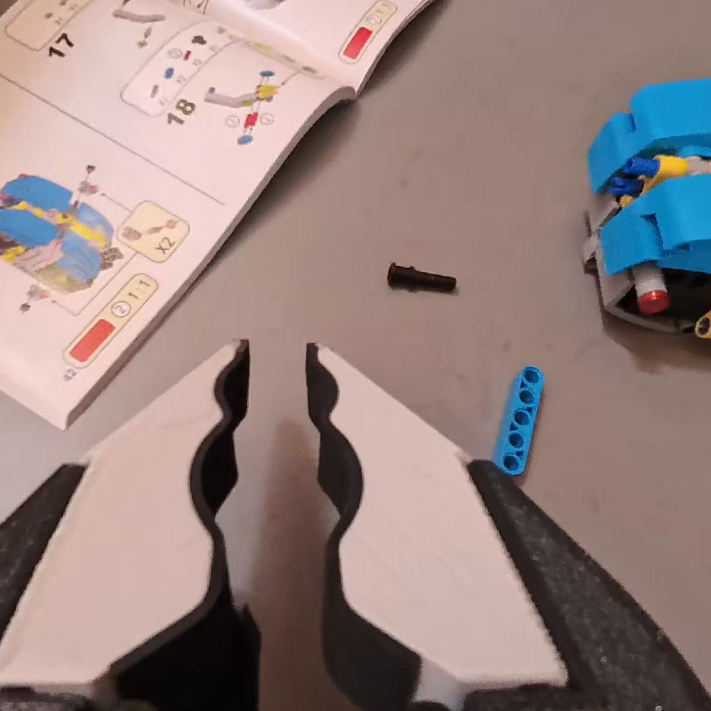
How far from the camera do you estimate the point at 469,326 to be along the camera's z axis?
0.21 metres

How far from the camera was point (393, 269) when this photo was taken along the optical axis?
206 millimetres

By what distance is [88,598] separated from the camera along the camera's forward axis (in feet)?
0.21

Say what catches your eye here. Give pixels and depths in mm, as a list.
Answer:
- short black pin (421, 276): 208 mm
- small blue beam (518, 420): 190 mm

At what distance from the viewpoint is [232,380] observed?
11.8 centimetres

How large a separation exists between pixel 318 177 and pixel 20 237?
112mm

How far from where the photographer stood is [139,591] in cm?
6.7

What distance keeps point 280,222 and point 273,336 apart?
0.05 meters

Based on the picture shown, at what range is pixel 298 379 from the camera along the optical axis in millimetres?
186

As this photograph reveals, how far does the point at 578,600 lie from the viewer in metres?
0.07

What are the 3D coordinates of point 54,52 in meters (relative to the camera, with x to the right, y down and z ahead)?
(-0.118, -0.116, 0.217)

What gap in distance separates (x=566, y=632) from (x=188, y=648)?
45mm

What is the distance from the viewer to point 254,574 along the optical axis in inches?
6.04

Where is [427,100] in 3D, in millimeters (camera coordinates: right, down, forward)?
(28, -109, 263)

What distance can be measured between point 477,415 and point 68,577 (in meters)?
0.14
